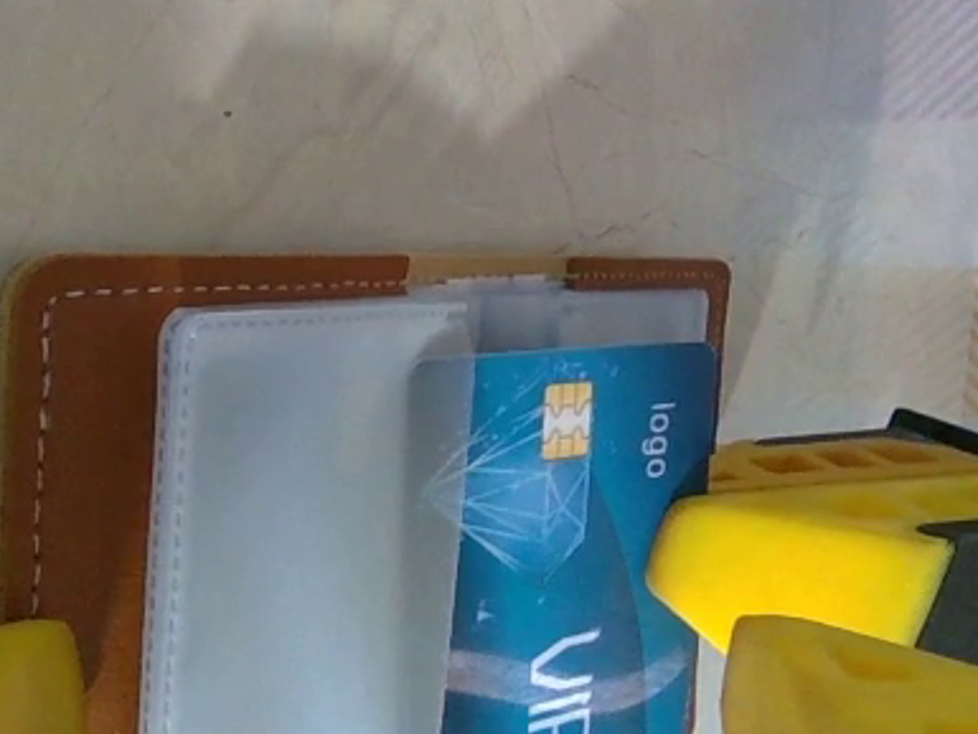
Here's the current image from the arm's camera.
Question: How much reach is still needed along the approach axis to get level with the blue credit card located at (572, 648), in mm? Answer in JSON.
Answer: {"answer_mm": 42}

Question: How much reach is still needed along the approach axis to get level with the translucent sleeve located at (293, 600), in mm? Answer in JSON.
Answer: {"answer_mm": 18}

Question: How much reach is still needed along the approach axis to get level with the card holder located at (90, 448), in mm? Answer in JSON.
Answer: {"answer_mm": 10}

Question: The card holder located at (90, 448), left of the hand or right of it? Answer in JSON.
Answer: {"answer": "left"}

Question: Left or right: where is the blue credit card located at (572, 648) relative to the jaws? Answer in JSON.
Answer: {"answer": "right"}

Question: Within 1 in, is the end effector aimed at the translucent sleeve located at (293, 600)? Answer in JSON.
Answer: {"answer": true}

